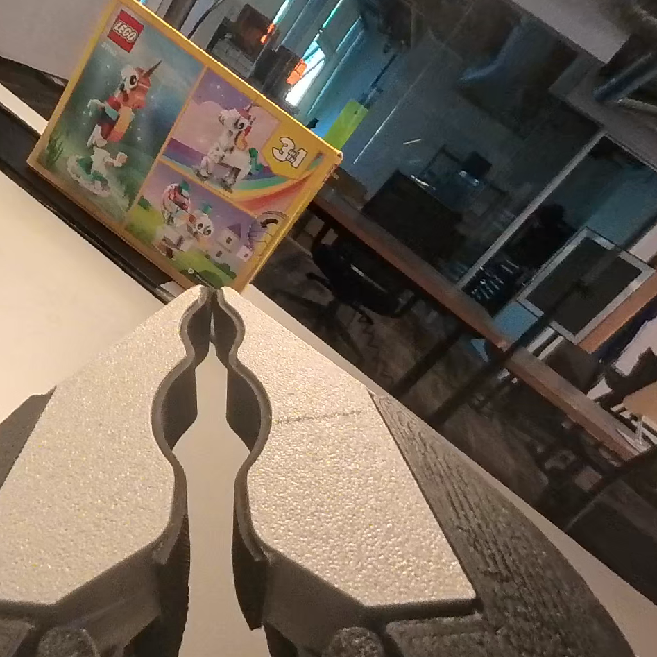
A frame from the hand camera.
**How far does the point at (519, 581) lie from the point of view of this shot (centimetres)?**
7.2 cm

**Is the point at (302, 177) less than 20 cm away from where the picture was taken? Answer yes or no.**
No

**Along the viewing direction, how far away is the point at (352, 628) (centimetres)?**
6.4 cm

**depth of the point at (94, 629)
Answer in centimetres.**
6.2 cm

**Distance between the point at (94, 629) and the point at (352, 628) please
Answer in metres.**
0.030 m

